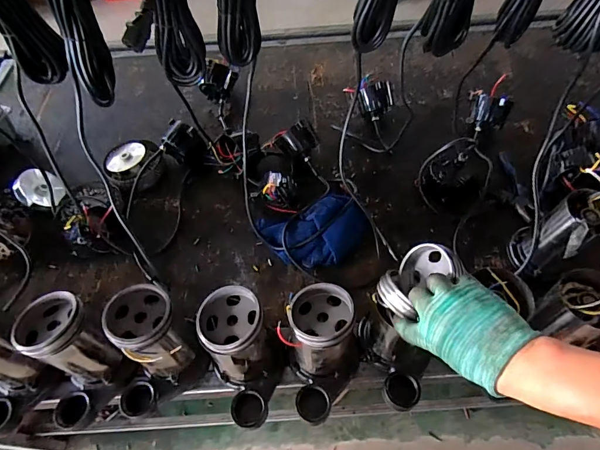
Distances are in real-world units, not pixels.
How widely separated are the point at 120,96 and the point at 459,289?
3.260 feet

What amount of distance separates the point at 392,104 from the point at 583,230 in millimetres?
510

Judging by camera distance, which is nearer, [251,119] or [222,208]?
[222,208]

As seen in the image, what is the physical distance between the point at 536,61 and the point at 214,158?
3.043 feet

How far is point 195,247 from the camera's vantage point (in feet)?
2.657

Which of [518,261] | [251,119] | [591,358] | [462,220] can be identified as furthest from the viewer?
[251,119]

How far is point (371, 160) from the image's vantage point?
0.917 metres

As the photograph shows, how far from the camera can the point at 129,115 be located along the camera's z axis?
1.046 m

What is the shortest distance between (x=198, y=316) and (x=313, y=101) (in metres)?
0.703

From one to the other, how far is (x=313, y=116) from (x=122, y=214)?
0.526m

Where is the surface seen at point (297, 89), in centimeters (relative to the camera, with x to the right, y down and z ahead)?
(-0.7, -37.9, 107.0)

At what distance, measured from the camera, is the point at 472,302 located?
0.419 m

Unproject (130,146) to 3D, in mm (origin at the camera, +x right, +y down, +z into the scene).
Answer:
(-406, -188, 920)

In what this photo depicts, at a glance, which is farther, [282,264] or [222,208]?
[222,208]

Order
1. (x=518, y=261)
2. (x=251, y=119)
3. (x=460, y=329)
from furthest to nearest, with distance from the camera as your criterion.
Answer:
(x=251, y=119), (x=518, y=261), (x=460, y=329)

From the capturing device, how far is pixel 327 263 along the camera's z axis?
2.465 ft

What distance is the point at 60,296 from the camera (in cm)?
55.3

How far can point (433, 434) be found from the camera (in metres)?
1.269

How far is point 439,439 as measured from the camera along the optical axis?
1267mm

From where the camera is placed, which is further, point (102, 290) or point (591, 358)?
point (102, 290)

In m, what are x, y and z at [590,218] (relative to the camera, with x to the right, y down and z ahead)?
(0.462, -0.010, 0.608)

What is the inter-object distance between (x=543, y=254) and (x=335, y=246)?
0.376 metres

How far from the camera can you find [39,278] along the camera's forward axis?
2.547 feet
